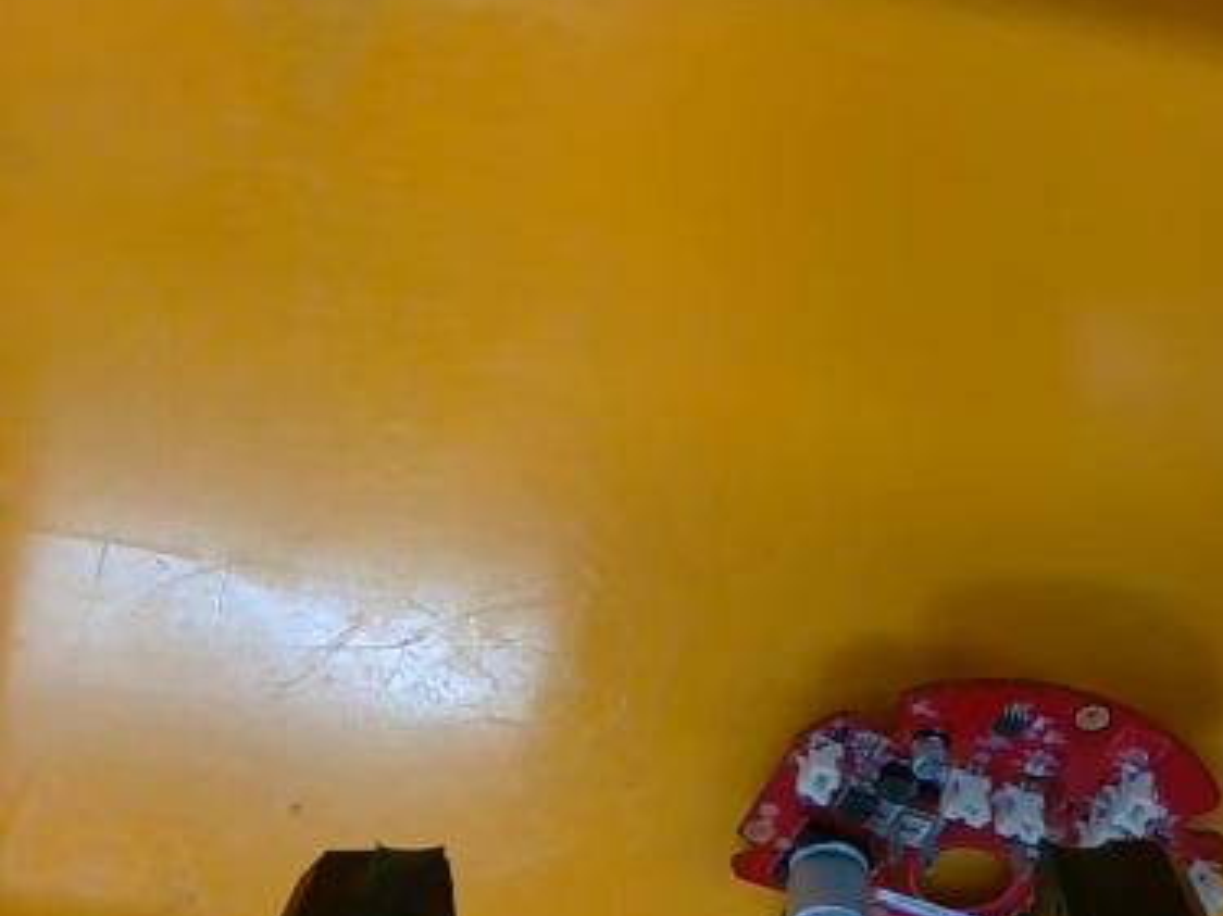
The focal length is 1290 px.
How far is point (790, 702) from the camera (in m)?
0.25
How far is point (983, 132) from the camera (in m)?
0.21
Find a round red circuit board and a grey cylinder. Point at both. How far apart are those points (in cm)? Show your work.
Round red circuit board: pixel (986, 774), depth ≈ 23.6 cm
Grey cylinder: pixel (830, 894), depth ≈ 23.7 cm
Offset in the image plane ≈ 3.7 cm
Depth offset = 23.7 − 23.6 = 0.1 cm
Total distance = √(offset in the image plane² + depth offset²) = √(3.7² + 0.1²) = 3.7 cm
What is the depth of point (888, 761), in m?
0.24
